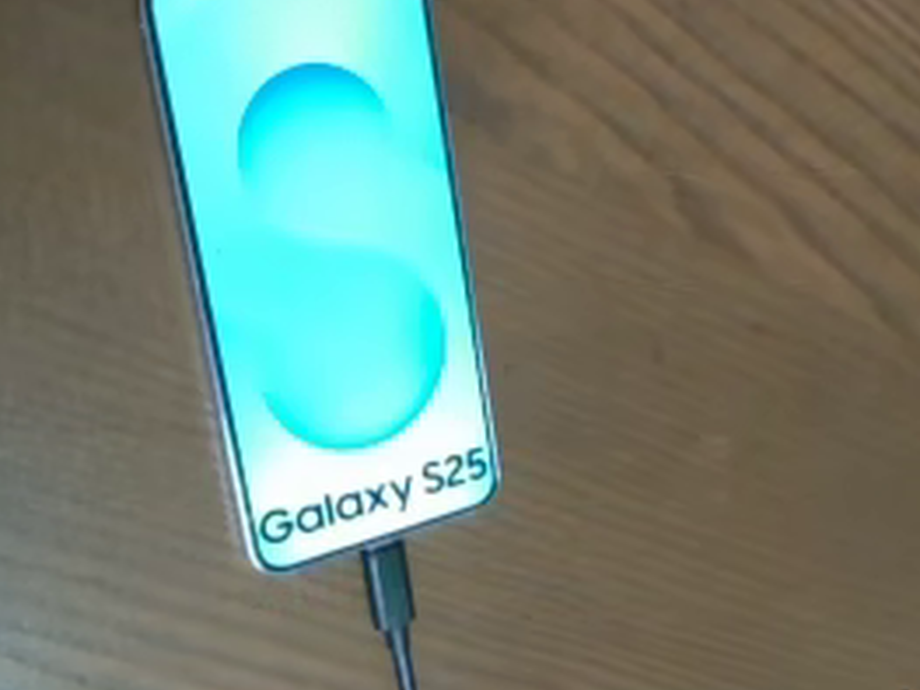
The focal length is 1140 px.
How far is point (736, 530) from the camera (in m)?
0.353
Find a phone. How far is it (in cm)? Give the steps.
Pixel: (288, 29)
Edge pixels: (193, 271), (459, 227)
Span in pixels = √((459 - 193)² + (271 - 227)²) = 270 px
Physical span ≈ 6.8 cm
Depth = focal length × physical span / span in pixels = 1140 × 6.8 / 270 = 28.7 cm
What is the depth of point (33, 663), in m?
0.264
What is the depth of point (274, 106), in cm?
26.2
